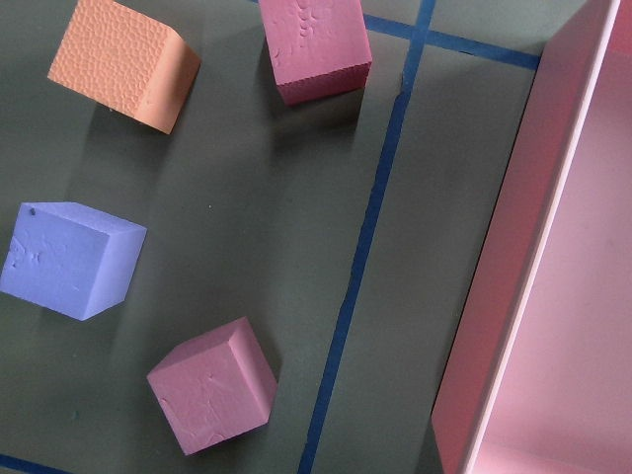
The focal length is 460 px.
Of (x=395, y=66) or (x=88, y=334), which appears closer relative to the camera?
(x=395, y=66)

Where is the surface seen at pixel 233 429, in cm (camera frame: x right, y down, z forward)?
(-5.4, 12.5, 29.5)

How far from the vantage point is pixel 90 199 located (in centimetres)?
34.7

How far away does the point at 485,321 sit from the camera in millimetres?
285

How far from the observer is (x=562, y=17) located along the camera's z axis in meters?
0.323

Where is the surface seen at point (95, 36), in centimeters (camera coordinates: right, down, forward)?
(-13.5, -12.2, 27.8)

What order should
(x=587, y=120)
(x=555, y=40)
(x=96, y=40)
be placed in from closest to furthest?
(x=96, y=40)
(x=555, y=40)
(x=587, y=120)

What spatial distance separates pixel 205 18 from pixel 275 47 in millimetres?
91

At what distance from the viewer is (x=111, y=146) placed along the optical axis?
0.343 meters

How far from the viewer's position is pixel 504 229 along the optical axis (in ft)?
0.983

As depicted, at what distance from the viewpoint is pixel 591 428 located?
0.342m

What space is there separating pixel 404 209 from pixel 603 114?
157 millimetres

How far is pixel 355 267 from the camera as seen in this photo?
1.123 feet

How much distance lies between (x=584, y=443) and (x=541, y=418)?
0.038 m

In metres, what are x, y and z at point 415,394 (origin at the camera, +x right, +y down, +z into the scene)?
(0.075, 0.121, 0.348)

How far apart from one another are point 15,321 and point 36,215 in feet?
0.393

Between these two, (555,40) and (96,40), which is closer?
(96,40)

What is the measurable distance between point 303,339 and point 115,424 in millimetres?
165

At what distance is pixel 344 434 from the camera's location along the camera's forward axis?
1.156 feet

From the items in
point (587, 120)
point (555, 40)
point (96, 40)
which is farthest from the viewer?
point (587, 120)

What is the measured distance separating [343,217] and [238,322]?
0.110m

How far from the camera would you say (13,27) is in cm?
33.9
